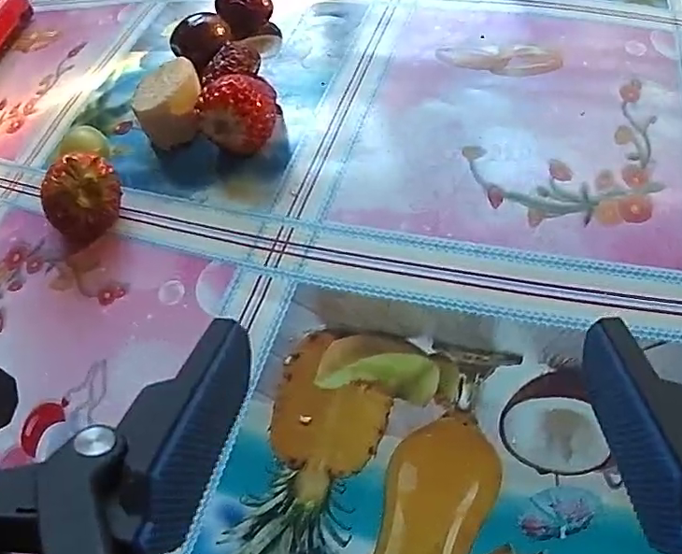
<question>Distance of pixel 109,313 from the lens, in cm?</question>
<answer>about 18 cm</answer>
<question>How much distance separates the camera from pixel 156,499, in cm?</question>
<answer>about 8 cm</answer>
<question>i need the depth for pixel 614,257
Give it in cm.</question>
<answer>about 16 cm</answer>
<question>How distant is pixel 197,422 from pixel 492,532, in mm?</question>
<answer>about 79 mm</answer>
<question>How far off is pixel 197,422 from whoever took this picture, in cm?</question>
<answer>about 9 cm</answer>
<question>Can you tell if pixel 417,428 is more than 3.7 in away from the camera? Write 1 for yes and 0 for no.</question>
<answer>1</answer>
